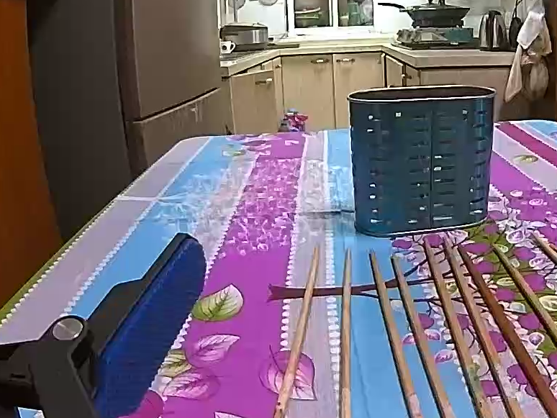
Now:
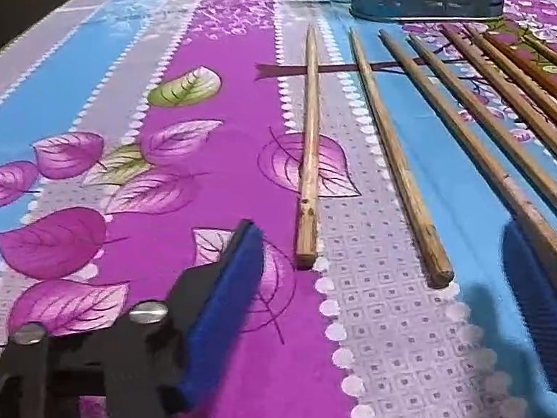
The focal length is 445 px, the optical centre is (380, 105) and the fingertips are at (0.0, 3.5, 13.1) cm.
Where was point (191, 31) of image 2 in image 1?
[226, 243]
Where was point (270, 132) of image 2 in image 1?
[270, 350]
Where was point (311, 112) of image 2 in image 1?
[298, 337]
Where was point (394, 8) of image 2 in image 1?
[387, 226]
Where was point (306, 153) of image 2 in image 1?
[287, 370]
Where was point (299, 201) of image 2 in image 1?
[276, 403]
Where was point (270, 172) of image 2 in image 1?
[265, 380]
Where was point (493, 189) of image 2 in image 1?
[404, 401]
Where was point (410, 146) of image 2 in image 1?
[358, 368]
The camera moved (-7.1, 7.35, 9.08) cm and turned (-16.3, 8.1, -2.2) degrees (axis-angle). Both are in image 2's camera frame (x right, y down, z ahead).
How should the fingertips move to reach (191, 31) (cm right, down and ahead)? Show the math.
Match in image 1: (226, 243)
Lens distortion: too large to triangulate
Depth ≈ 32.9 cm
Right of the camera ≈ -15.1 cm
Down from the camera ≈ -6.0 cm
From the fingertips = (right, down, depth) − fingertips = (-15.1, -6.0, 32.9) − (0.0, 3.5, 13.1) = (-15.1, -9.5, 19.8) cm
Would the fingertips close on that exact spot? no
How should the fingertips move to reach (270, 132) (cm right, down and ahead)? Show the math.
Match in image 1: (270, 350)
Lens distortion: too large to triangulate
Depth ≈ 20.3 cm
Right of the camera = (x − centre x) × depth ÷ focal length = (270 − 380) × 20.3 ÷ 445 = -5.0 cm
Down from the camera = (y − centre y) × depth ÷ focal length = (132 − 105) × 20.3 ÷ 445 = 1.2 cm
From the fingertips = (right, down, depth) − fingertips = (-5.0, 1.2, 20.3) − (0.0, 3.5, 13.1) = (-5.0, -2.3, 7.2) cm
Would the fingertips close on that exact spot? no
